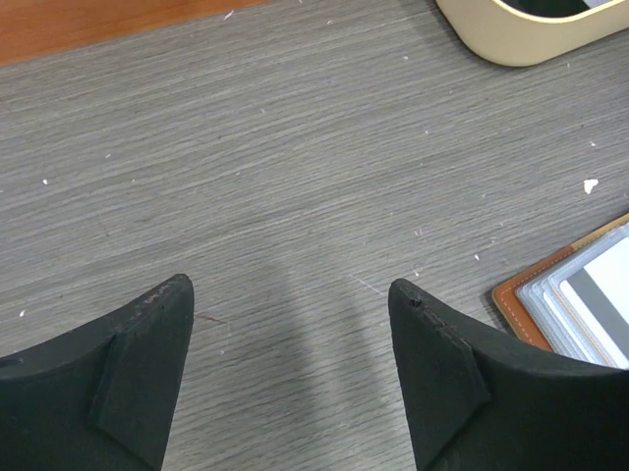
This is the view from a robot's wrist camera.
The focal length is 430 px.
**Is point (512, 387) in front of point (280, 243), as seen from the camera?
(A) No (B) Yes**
B

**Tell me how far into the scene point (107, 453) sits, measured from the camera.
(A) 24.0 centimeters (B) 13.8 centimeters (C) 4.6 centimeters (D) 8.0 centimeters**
D

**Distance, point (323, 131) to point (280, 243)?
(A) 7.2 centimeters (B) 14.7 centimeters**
A

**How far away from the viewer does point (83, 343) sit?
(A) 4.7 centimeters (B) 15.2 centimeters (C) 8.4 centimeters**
C

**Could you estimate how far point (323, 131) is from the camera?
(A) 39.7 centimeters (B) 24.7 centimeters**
B

